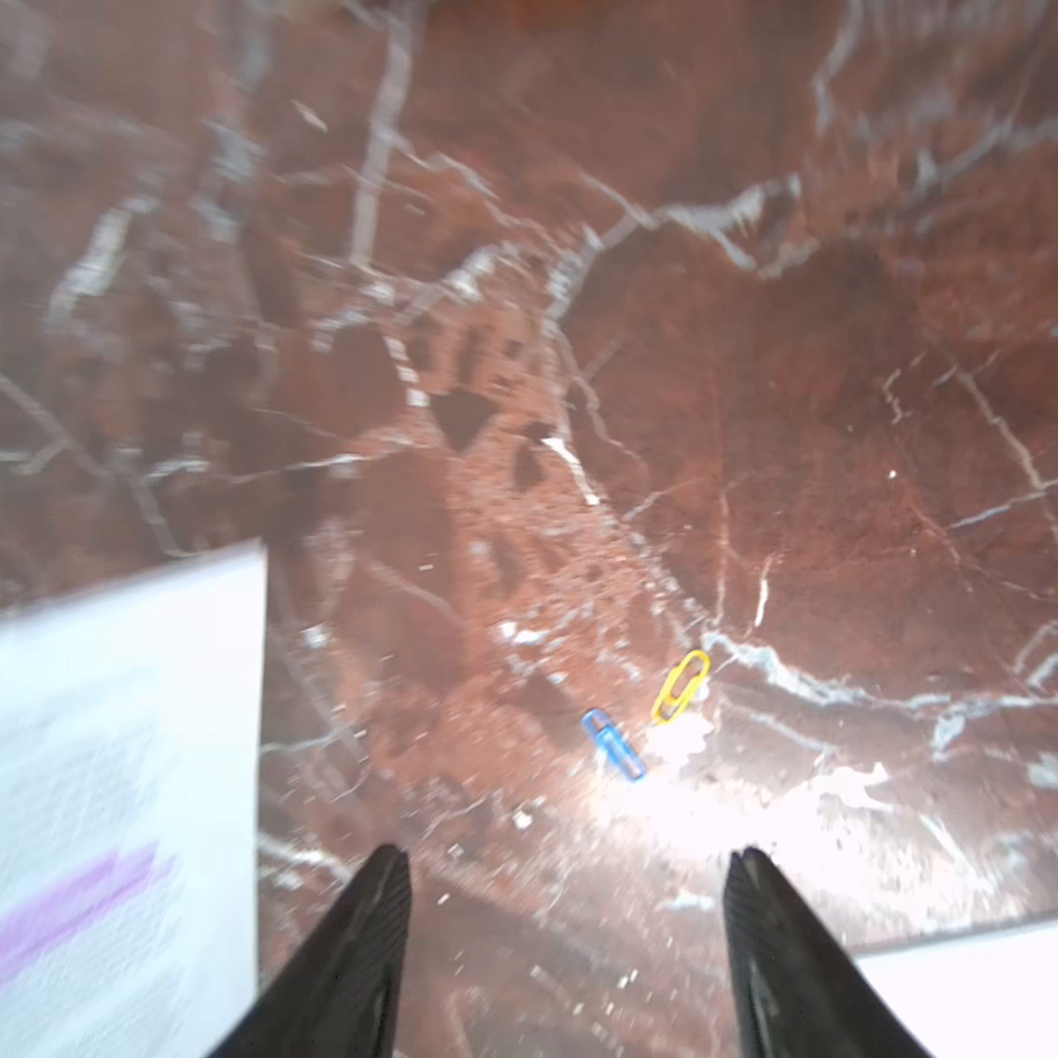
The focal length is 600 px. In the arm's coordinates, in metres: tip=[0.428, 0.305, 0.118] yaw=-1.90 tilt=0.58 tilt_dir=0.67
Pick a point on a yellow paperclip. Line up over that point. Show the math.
Yellow paperclip: pixel (680, 703)
Going straight down, the gripper lands at: (731, 656)
Error right in the picture ≈ -0.016 m
Error up in the picture ≈ -0.018 m
Picture right, in the arm's axes = (cos(yaw), sin(yaw)) = (cos(-1.90), sin(-1.90)) = (-0.323, -0.946)
Picture up, in the arm's axes = (-sin(yaw), cos(yaw)) = (0.946, -0.323)
Move = error right × picture right + error up × picture up = -0.016 × (-0.323, -0.946) + (-0.018) × (0.946, -0.323) = (-0.012, 0.021) m
Target = tip + move = (0.428, 0.305) + (-0.012, 0.021) = (0.416, 0.326) m
Distance to move = √((-0.012)² + 0.021²) = 0.024 m
Lined up already (within 0.02 m)? 0.024 ≥ 0.02, so no
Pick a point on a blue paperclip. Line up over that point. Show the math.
Blue paperclip: pixel (597, 721)
Going straight down, the gripper lands at: (731, 656)
Error right in the picture ≈ -0.045 m
Error up in the picture ≈ -0.031 m
Picture right, in the arm's axes = (cos(yaw), sin(yaw)) = (cos(-1.90), sin(-1.90)) = (-0.323, -0.946)
Picture up, in the arm's axes = (-sin(yaw), cos(yaw)) = (0.946, -0.323)
Move = error right × picture right + error up × picture up = -0.045 × (-0.323, -0.946) + (-0.031) × (0.946, -0.323) = (-0.015, 0.053) m
Target = tip + move = (0.428, 0.305) + (-0.015, 0.053) = (0.413, 0.358) m
Distance to move = √((-0.015)² + 0.053²) = 0.055 m
Lined up already (within 0.02 m)? 0.055 ≥ 0.02, so no
